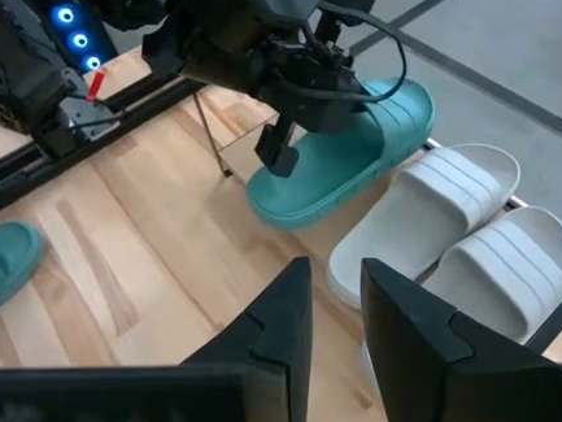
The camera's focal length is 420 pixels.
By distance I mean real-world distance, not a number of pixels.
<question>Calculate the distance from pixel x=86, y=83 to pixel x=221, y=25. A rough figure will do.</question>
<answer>0.50 m.</answer>
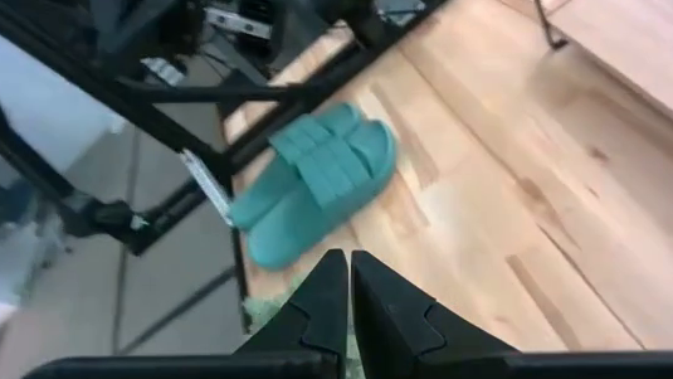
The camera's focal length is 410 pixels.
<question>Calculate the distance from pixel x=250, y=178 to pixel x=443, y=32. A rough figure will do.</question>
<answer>0.40 m.</answer>
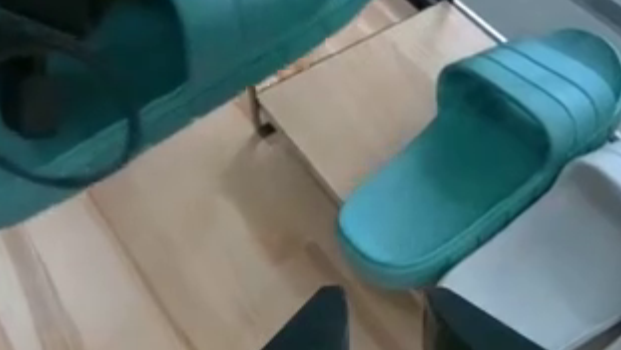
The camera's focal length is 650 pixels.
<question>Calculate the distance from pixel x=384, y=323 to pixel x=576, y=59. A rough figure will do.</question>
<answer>0.23 m.</answer>
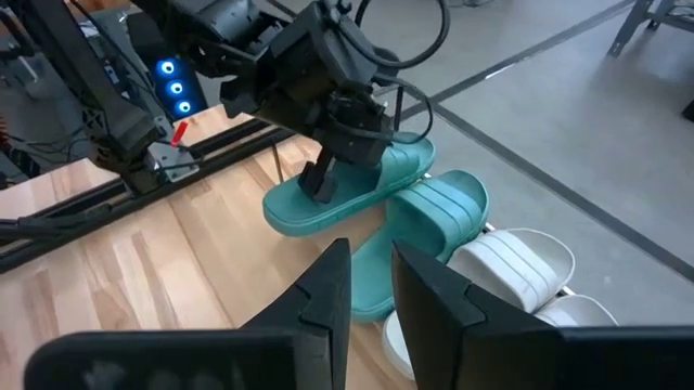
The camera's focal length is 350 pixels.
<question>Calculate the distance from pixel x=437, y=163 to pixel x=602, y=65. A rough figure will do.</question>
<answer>1.60 m.</answer>
